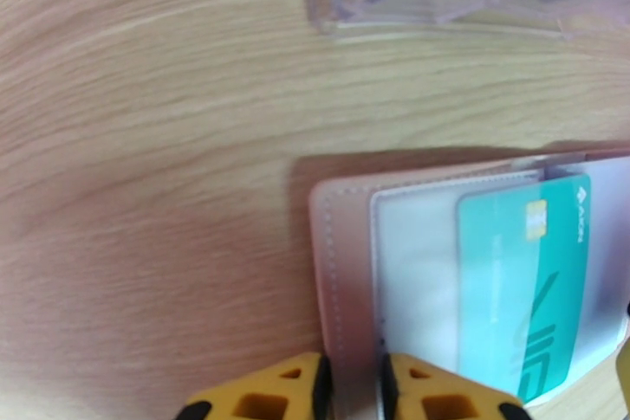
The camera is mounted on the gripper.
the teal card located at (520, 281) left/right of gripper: right
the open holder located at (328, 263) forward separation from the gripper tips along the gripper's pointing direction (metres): 0.010
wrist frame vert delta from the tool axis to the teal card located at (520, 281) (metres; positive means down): -0.014
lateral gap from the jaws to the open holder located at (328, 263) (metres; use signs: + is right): -0.007
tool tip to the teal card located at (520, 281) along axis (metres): 0.016
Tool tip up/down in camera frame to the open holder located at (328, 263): up
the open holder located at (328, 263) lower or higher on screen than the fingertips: higher
